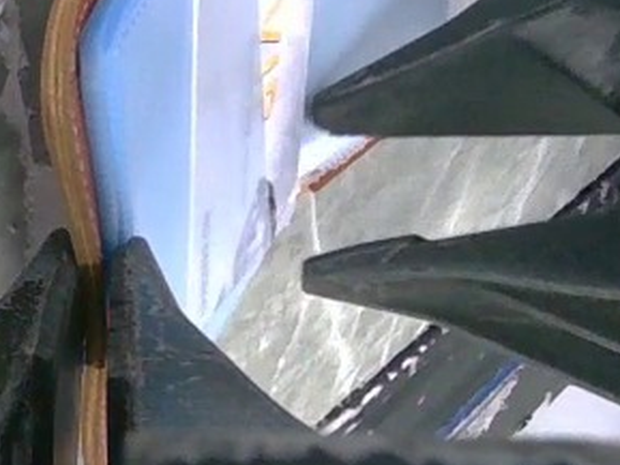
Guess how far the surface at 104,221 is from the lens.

141 mm

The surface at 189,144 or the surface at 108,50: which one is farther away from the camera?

the surface at 189,144

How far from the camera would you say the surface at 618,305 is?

186 mm

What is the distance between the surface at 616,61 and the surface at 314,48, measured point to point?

61 mm

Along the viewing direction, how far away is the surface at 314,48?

209 mm

